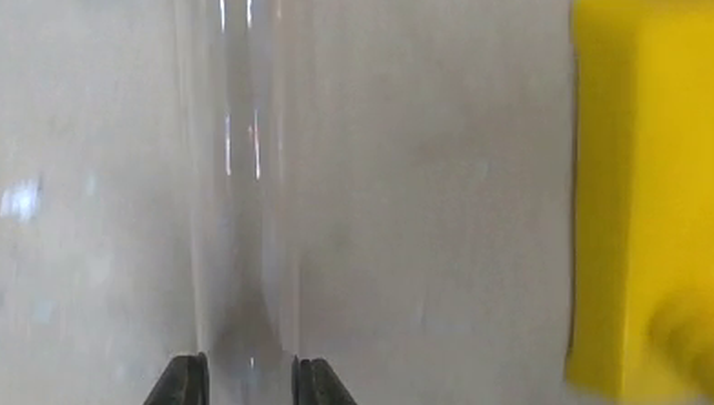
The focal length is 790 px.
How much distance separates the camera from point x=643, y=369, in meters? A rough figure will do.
About 0.15 m.
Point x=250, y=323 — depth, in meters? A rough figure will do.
It's about 0.15 m away.
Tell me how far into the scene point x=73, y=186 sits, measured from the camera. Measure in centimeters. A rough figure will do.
Depth: 14 cm.
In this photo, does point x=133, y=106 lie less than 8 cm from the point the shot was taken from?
no
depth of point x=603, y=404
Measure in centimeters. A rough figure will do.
Depth: 17 cm.
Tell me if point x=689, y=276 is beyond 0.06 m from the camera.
yes
